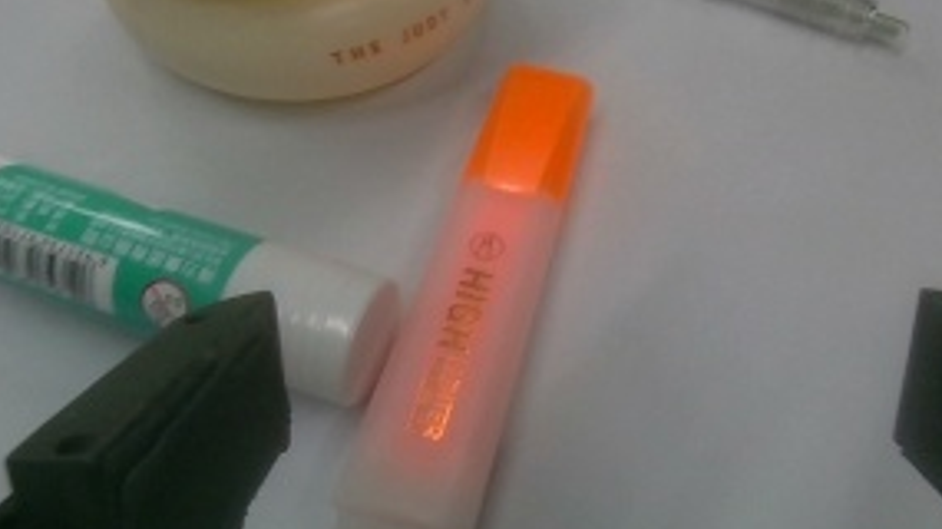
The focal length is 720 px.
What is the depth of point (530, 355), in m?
0.155
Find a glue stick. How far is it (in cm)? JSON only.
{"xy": [133, 262], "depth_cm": 13.4}
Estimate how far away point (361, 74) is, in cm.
17.3
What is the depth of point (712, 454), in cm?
14.6
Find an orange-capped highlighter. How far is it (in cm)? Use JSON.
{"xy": [411, 484], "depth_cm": 12.6}
